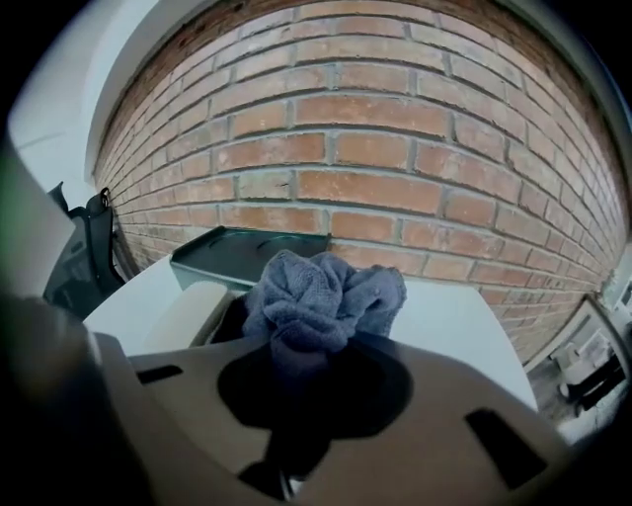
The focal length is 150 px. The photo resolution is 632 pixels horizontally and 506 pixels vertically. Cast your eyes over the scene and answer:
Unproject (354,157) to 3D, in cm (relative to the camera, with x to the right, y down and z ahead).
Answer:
(5.2, -13.9, 19.6)

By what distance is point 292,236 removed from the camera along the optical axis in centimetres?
26.5

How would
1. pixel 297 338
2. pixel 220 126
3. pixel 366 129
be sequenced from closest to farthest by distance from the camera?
pixel 297 338 < pixel 366 129 < pixel 220 126

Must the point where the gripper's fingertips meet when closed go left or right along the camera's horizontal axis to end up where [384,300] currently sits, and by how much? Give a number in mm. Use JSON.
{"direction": "right", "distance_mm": 49}

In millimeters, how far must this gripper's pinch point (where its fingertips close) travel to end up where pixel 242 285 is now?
103

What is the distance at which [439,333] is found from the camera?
16.6cm

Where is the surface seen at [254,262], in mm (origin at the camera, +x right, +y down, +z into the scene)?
(-90, 15, 199)

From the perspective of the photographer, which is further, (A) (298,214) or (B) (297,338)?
(A) (298,214)

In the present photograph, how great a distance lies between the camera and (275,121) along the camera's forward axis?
19.1 cm

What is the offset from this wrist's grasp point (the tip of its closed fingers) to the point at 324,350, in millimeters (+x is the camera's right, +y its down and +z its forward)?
(10, 0, -35)

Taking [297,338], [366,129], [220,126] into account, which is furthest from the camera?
[220,126]

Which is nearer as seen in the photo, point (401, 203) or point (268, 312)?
point (268, 312)

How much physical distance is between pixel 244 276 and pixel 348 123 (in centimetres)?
25.5

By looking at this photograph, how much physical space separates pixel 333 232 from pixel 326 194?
6.6 centimetres

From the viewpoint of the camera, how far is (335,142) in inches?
7.54

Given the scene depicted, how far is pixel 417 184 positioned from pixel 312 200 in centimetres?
16.7

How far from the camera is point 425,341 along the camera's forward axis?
16.0cm

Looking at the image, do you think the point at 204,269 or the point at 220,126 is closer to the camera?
the point at 204,269

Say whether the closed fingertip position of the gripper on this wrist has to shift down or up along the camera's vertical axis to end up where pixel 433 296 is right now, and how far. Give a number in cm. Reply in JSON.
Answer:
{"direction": "down", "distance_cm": 2.9}

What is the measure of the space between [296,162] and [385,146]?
5.39 inches

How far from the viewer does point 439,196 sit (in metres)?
0.188

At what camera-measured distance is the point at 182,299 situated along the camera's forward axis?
4.07 inches

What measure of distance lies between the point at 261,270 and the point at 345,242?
0.149 m

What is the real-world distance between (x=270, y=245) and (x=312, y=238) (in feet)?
0.241

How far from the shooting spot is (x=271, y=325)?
8.4 cm

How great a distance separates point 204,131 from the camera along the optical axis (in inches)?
8.43

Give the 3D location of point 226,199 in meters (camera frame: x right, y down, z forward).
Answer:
(-0.192, -0.111, 0.275)
